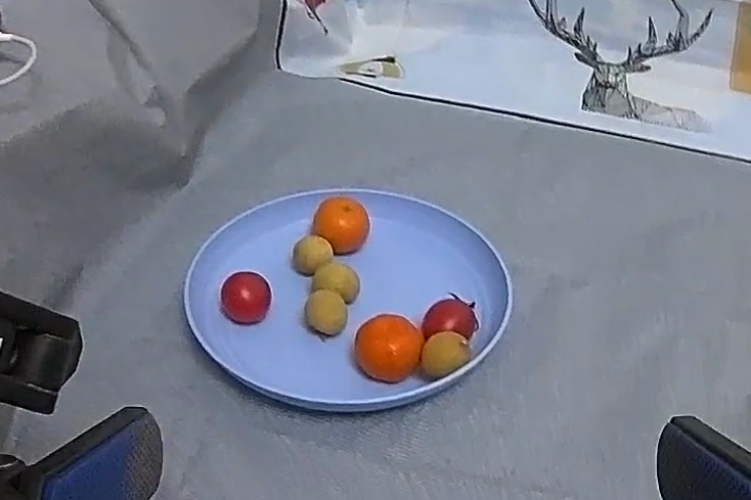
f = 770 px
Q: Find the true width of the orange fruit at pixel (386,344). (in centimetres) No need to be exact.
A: 4 cm
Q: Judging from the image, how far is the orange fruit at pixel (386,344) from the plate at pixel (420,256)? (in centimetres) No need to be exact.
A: 10 cm
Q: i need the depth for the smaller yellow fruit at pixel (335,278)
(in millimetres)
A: 462 mm
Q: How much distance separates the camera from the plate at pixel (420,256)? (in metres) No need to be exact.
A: 0.50 m
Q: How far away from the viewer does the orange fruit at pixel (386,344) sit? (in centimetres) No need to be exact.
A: 41 cm
